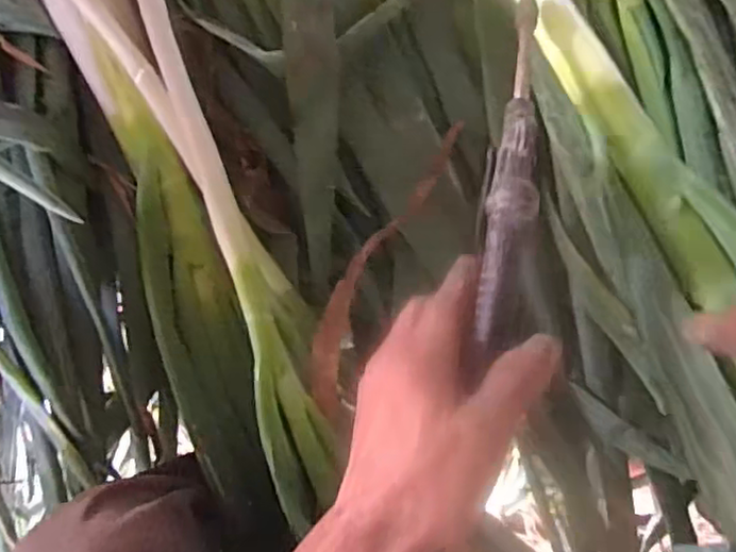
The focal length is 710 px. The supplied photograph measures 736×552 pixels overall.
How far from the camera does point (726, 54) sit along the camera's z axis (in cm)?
49.1

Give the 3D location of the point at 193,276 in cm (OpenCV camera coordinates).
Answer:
(-12.8, 0.2, 50.9)

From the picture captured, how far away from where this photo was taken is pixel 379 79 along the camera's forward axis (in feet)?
1.759

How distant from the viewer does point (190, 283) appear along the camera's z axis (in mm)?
508

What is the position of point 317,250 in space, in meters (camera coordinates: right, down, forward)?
(-0.038, -0.017, 0.515)

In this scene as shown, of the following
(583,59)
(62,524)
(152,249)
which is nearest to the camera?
(62,524)

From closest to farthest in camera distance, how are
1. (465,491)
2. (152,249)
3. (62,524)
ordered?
(465,491), (62,524), (152,249)

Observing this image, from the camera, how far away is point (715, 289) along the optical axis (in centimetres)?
36.8

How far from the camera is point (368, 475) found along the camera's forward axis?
0.319 meters

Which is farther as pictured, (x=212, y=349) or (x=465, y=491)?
(x=212, y=349)

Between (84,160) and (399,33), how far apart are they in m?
0.260

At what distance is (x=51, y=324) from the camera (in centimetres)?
50.7

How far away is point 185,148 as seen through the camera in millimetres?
499

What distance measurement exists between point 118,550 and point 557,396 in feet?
1.066

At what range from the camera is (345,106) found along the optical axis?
53.1 cm

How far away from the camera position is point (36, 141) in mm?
500

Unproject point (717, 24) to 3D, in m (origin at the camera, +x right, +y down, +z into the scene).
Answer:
(0.227, -0.162, 0.495)

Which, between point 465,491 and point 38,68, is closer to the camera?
point 465,491

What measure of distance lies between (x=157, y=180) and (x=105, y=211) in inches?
2.99

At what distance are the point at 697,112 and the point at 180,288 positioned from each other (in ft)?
1.220

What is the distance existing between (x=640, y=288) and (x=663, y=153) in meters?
0.073

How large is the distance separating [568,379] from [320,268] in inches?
7.79
